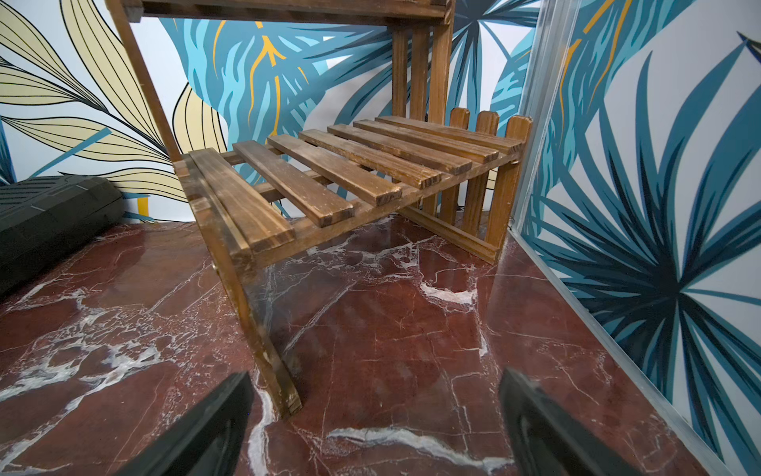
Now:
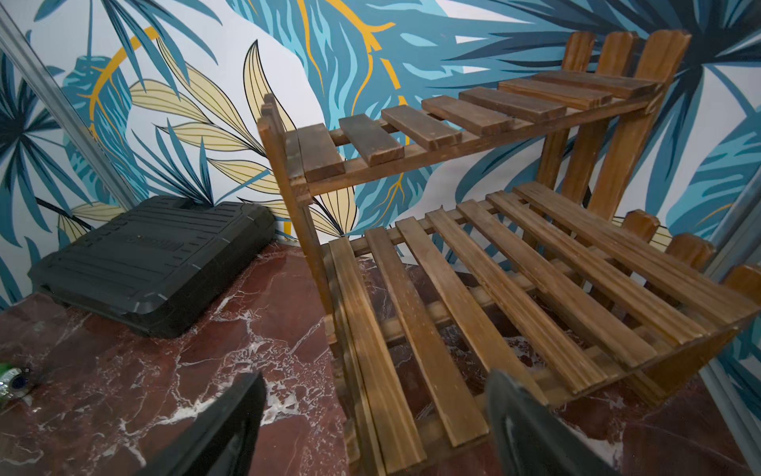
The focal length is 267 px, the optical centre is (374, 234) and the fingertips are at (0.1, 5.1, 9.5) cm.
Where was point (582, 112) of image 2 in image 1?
[401, 2]
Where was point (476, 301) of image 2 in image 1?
[344, 160]
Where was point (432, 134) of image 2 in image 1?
out of view
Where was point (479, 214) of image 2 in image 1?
[347, 128]
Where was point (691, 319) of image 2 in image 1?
[489, 148]
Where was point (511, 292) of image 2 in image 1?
[372, 154]
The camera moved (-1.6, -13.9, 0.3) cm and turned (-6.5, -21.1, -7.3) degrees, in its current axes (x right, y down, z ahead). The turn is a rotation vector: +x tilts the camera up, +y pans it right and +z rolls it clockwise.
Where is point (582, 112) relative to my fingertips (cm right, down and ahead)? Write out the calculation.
Match in image 1: (401, 2)
Lens distortion: small, but non-square pixels can throw off triangulation
Depth ~ 19.8 cm
Right of the camera ~ 15.5 cm
Down from the camera ~ -8.4 cm
Offset = (right, down, depth) - fingertips = (15.5, -8.4, 19.8) - (0.1, 5.1, 9.5) = (15.4, -13.5, 10.3) cm
Would closing now pinch that exact spot? no
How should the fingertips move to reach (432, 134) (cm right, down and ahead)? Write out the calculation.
Match in image 1: out of view, so can't triangulate
Depth ~ 18.1 cm
Right of the camera ~ 4.0 cm
Down from the camera ~ -6.3 cm
Offset = (right, down, depth) - fingertips = (4.0, -6.3, 18.1) - (0.1, 5.1, 9.5) = (3.9, -11.4, 8.6) cm
Would closing now pinch that exact spot? no
